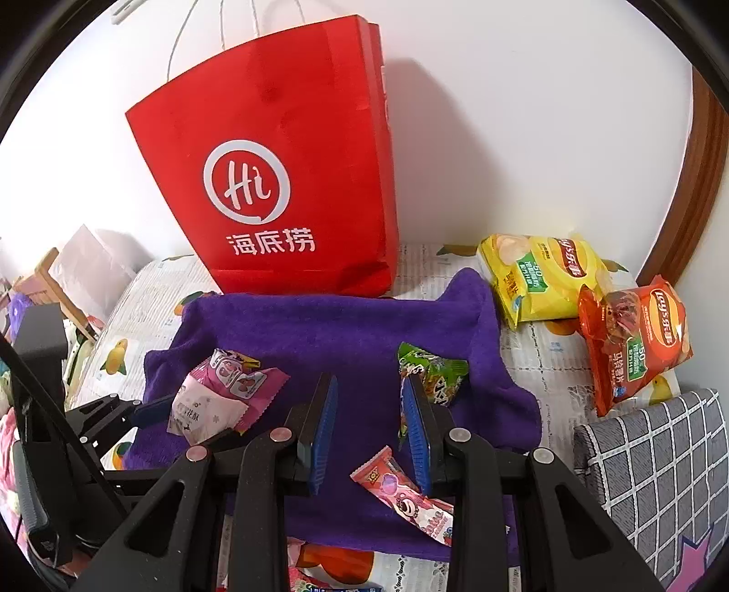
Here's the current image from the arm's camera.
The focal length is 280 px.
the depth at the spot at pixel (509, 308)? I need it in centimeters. 24.6
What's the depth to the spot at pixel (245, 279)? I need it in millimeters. 302
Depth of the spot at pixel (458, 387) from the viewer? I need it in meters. 0.213
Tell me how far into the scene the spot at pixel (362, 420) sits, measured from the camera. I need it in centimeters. 22.4
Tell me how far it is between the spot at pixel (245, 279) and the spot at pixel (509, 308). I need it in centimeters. 28.5
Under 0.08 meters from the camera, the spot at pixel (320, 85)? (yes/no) no
